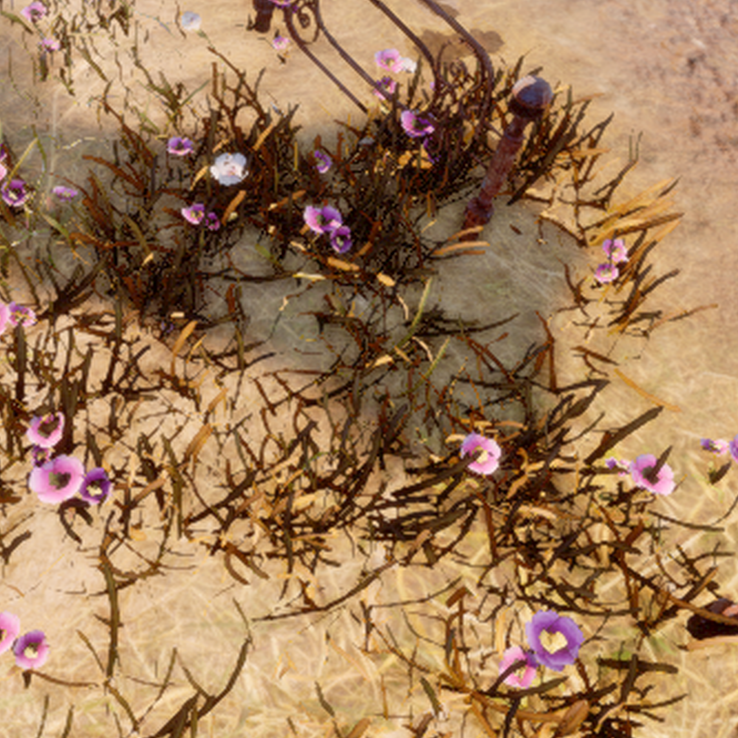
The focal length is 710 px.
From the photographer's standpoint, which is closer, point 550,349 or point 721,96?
point 550,349

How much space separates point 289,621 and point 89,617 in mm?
717

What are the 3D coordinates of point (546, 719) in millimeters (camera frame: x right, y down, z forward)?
(499, 1015, 2255)

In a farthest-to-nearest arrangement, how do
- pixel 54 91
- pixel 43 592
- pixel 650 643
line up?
1. pixel 54 91
2. pixel 650 643
3. pixel 43 592

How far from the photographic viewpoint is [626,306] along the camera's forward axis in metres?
3.42

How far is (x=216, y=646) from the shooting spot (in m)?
2.54

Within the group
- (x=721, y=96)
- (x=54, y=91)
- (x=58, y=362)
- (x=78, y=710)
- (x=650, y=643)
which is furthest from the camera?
(x=721, y=96)

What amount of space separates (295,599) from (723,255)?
2914 mm

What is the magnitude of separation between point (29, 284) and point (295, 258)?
126 centimetres

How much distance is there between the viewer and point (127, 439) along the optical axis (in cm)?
291

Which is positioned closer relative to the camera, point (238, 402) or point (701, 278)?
point (238, 402)

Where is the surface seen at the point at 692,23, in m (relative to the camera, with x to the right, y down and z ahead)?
(2.30, -2.52, 5.25)

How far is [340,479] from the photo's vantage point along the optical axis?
2.96 m

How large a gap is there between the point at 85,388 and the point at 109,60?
2.34 meters

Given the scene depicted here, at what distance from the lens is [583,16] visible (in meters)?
5.08

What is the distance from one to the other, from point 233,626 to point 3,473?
1.14m

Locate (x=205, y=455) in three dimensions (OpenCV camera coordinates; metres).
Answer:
(-0.70, 0.35, 2.92)

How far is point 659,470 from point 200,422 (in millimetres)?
1806

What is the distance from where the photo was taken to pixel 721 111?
4.70 metres

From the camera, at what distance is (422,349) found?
3.07 meters

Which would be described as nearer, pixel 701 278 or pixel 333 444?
pixel 333 444

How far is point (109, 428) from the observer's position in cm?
274

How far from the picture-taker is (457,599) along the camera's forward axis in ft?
8.61
